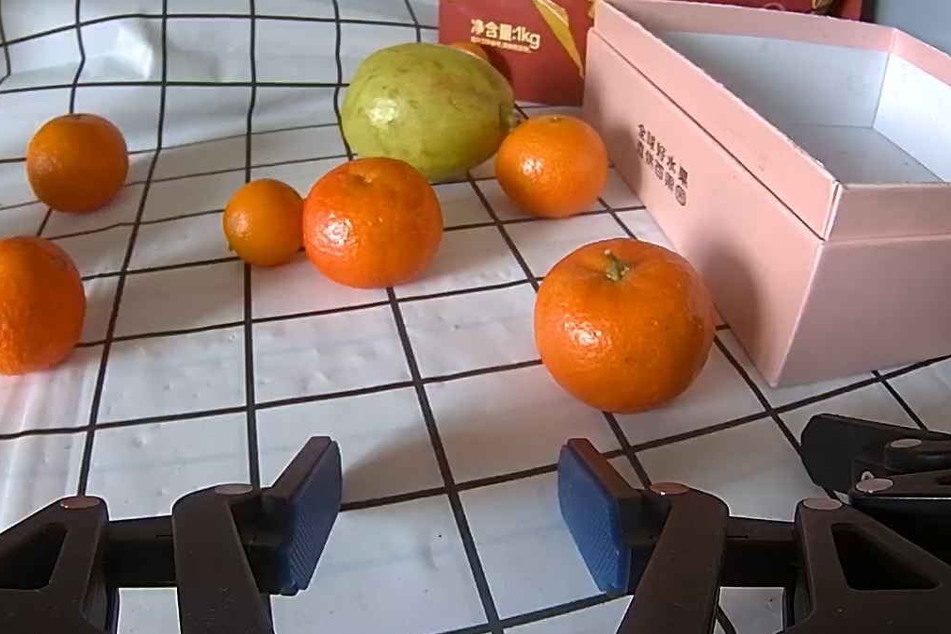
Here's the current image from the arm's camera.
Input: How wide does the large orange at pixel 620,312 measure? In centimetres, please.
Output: 4.7 cm
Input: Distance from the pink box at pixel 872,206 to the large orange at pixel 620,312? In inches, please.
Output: 2.9 in
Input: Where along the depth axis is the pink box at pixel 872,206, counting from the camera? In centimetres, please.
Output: 15.8 cm
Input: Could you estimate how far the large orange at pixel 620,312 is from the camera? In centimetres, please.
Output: 16.7 cm
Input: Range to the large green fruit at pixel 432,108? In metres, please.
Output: 0.260 m
